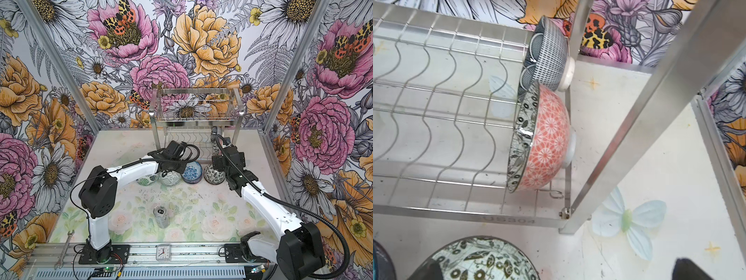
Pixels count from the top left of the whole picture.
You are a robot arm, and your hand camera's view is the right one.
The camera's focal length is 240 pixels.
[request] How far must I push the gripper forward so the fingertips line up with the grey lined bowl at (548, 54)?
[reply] 23 cm.
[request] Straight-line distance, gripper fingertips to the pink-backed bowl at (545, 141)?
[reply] 13 cm.
